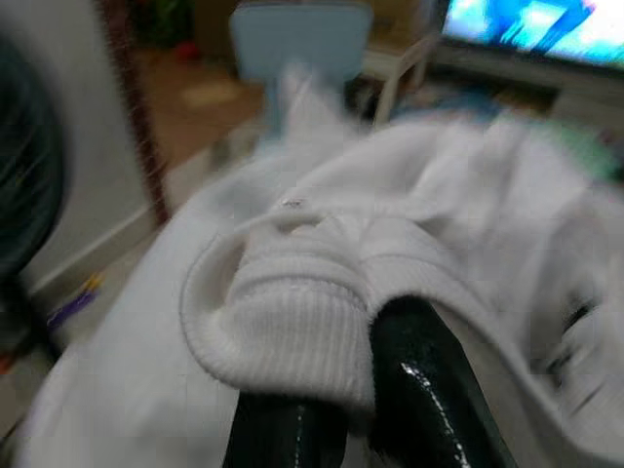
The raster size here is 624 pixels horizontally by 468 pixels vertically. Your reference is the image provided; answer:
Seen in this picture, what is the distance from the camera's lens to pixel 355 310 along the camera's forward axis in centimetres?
6.3

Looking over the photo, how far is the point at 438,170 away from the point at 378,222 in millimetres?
49

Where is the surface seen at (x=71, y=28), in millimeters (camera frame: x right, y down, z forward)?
(-517, -434, 831)

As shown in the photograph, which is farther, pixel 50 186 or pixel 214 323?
pixel 50 186

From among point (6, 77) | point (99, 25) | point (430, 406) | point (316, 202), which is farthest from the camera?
point (99, 25)

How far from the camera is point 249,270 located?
66mm

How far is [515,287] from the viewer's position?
119mm

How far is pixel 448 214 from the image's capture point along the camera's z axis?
0.398ft

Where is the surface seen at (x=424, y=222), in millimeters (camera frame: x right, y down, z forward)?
(32, -3, 118)

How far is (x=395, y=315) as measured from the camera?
0.210 ft

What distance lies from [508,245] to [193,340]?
98mm

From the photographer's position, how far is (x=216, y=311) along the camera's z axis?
7.0cm

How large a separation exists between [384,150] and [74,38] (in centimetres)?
97.0

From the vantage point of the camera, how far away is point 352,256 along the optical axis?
0.241 ft

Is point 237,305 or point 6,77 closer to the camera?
point 237,305

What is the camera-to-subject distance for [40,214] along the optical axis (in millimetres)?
303

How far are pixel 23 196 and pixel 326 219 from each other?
0.303 m

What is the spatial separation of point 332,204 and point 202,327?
0.207ft

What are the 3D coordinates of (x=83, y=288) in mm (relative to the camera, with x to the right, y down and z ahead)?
(-600, 138, 1015)

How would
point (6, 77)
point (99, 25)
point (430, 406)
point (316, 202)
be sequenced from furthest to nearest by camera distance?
point (99, 25) > point (6, 77) > point (316, 202) > point (430, 406)

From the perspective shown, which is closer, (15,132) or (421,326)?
(421,326)

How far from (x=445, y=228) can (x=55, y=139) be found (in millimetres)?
293

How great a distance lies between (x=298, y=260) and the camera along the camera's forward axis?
0.066 metres
